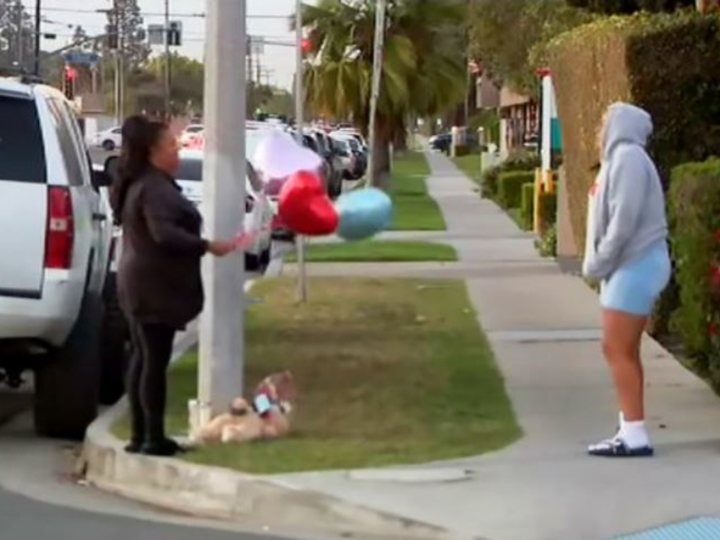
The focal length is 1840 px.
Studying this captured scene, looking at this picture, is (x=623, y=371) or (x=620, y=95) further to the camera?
(x=620, y=95)

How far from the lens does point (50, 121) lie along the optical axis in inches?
415

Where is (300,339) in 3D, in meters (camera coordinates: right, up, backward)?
(-0.48, -0.56, -14.71)

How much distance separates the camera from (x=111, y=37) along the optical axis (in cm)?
7240

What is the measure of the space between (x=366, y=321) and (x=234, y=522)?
7.82 meters

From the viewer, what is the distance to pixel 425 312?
17023mm

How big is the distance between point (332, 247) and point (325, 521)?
18.9m

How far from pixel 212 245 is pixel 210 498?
1.26m

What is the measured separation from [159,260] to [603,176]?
7.35 ft

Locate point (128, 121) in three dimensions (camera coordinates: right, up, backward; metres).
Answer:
(-1.16, 0.74, -9.18)

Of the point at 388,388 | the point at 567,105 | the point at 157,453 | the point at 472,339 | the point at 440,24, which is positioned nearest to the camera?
the point at 157,453

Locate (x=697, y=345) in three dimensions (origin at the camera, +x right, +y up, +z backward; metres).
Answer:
(2.04, -0.45, -11.12)

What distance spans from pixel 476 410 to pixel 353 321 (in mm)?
5493

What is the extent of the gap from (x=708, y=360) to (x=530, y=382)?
192 cm

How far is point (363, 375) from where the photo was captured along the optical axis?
40.5ft

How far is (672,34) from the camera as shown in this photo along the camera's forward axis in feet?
49.5

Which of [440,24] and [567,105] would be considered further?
[440,24]

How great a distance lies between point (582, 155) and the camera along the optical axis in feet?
59.4

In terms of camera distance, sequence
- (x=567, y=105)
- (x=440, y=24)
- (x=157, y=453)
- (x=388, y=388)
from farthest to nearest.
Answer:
(x=440, y=24) > (x=567, y=105) > (x=388, y=388) > (x=157, y=453)

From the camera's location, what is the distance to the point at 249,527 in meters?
8.28

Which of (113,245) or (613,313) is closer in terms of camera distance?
(613,313)

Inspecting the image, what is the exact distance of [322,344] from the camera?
14334 millimetres

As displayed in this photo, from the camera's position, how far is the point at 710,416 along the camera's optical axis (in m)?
10.6
